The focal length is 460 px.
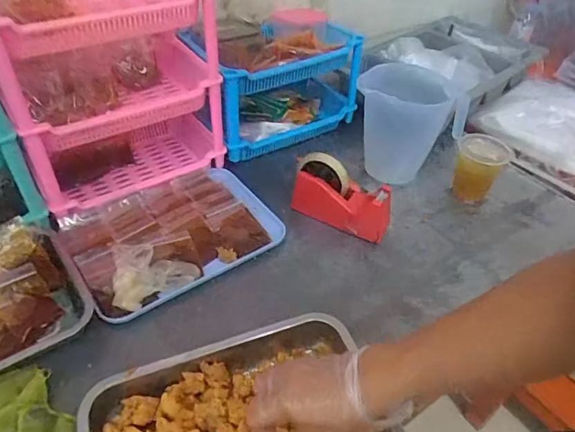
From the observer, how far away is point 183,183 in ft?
2.552

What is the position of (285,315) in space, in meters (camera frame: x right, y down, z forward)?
(-0.003, 0.136, 0.624)

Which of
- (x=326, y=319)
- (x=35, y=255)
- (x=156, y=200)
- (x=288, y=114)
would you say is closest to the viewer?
(x=326, y=319)

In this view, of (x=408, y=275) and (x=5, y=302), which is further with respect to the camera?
(x=408, y=275)

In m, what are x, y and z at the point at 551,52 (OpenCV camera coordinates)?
(0.689, -0.427, 1.198)

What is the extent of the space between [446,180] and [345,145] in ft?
0.695

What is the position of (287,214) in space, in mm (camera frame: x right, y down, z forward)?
(0, -2, 774)

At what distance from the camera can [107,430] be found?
1.570 ft

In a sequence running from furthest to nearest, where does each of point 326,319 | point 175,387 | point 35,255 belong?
point 35,255, point 326,319, point 175,387

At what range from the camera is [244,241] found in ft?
2.364

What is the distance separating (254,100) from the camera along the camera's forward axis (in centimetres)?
83.8

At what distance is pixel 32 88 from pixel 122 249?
0.270m

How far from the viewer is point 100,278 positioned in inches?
24.71

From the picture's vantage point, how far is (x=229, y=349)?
553mm

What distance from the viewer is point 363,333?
0.620m

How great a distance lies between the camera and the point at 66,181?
78.9 centimetres

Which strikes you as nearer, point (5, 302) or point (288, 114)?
point (5, 302)

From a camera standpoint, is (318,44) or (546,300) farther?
(318,44)

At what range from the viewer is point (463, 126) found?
3.129 ft

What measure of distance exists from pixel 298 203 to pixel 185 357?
337 mm

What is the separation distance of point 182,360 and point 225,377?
5.5 centimetres

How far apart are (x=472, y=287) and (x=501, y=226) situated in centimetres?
16.9

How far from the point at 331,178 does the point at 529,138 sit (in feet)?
1.643
